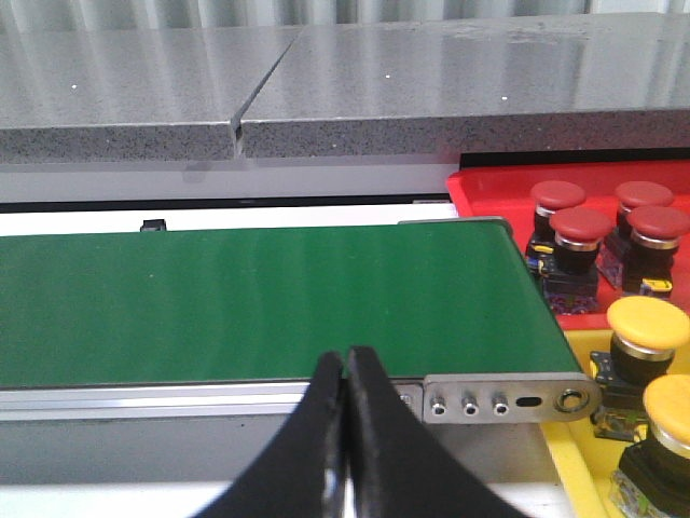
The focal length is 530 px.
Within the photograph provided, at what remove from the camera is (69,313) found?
0.304 meters

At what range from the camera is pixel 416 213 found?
21.29 inches

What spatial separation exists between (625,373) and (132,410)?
248 millimetres

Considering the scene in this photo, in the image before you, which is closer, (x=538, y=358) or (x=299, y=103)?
(x=538, y=358)

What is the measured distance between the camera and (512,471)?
283 millimetres

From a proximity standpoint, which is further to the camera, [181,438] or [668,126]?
[668,126]

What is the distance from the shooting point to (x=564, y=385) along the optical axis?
0.801 feet

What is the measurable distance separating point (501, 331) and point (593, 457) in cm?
8.8

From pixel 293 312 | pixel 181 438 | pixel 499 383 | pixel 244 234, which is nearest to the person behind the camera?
pixel 499 383

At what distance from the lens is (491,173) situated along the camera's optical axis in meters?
0.534

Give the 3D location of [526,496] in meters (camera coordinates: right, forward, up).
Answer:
(0.094, 0.271, -0.127)

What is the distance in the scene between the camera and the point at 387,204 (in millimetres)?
570

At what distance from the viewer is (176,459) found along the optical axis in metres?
0.278

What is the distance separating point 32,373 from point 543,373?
0.245m

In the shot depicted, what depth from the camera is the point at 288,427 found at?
8.2cm

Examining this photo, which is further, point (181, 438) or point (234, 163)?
point (234, 163)

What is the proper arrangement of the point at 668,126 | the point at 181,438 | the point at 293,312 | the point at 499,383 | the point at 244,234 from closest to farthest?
the point at 499,383
the point at 181,438
the point at 293,312
the point at 244,234
the point at 668,126

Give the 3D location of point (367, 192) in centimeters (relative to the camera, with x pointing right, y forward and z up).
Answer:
(2.7, 56.5, 5.7)

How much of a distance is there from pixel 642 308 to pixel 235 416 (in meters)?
0.211

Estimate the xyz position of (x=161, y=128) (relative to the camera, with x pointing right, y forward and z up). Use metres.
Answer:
(-0.174, 0.513, 0.113)

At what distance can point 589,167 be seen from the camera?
0.532m

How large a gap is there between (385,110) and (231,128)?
151 millimetres

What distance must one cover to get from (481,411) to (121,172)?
0.451 meters
